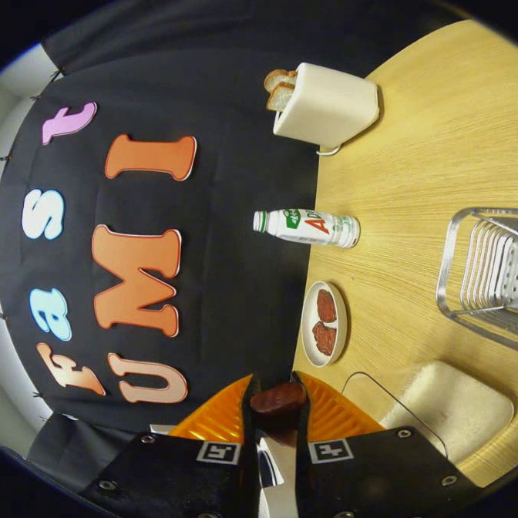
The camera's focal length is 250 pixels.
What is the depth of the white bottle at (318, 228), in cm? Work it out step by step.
True span ≈ 17.2 cm
Endpoints: (255, 218), (358, 235)
Apparent span = sqrt((358 - 255)^2 + (235 - 218)^2) = 104 px
Depth = focal length * true span / apparent span = 250 * 17.2 / 104 = 41.3 cm
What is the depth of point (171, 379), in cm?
79.0
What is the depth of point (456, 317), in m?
0.193
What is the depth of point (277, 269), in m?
0.755
